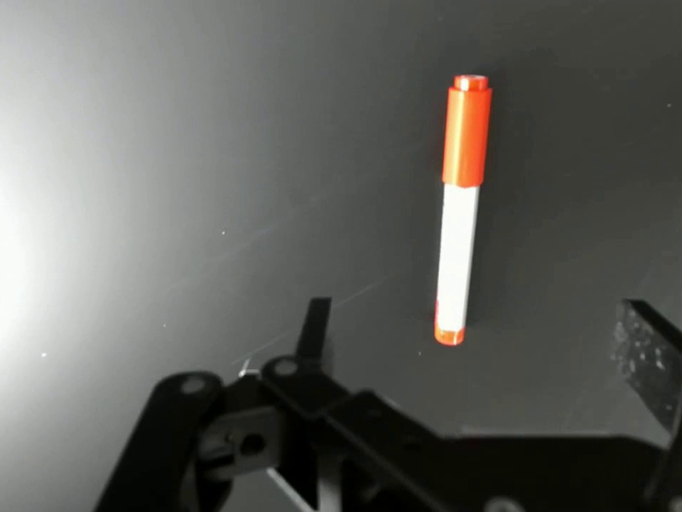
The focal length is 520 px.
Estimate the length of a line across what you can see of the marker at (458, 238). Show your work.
Actual span ≈ 14.2 cm
Opposite edges: (450, 345), (471, 75)
Span in pixels = √((471 − 450)² + (345 − 75)²) = 271 px
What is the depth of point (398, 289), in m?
0.291
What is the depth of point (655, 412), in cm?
13.8
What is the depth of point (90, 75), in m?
0.242
